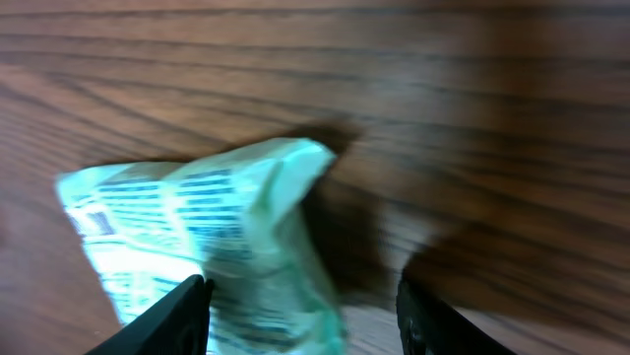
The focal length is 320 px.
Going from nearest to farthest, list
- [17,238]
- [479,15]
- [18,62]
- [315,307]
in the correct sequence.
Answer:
1. [479,15]
2. [315,307]
3. [18,62]
4. [17,238]

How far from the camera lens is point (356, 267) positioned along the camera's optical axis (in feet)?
0.334

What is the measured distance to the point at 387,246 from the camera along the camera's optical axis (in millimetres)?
95

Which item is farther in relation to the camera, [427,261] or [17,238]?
[17,238]

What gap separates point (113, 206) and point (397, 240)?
95mm

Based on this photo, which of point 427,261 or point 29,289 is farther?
point 29,289

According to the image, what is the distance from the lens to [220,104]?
10.0 cm

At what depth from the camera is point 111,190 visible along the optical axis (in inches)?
4.20

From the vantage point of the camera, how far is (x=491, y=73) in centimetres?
6.9

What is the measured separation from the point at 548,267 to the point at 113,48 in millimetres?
148

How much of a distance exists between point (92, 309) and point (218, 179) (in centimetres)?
17.6

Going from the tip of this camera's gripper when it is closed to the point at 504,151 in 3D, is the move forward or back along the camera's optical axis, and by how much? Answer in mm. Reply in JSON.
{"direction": "back", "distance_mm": 21}

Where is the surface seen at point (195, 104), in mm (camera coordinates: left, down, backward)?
(38, -24, -104)

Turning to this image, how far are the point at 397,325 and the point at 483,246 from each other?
1.60 inches

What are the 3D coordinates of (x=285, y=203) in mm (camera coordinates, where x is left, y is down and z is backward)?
(7, 7, -80)

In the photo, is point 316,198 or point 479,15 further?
point 316,198

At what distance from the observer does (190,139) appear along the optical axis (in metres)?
0.111

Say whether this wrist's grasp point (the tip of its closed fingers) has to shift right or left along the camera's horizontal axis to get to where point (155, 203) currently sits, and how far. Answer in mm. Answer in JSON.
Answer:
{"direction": "left", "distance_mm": 47}

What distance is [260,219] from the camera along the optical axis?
7.8 cm

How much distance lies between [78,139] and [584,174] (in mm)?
175

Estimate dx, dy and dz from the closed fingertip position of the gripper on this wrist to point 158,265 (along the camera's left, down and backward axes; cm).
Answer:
(5.2, -0.5, -1.2)

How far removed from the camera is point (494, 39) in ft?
0.220

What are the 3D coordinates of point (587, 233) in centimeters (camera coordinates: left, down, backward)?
(-6.3, 1.3, -7.3)

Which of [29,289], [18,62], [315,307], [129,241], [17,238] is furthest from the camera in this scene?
[29,289]

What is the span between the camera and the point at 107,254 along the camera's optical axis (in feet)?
0.403

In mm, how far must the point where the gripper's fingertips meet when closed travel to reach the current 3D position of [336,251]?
15

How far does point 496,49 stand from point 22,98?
0.186 m
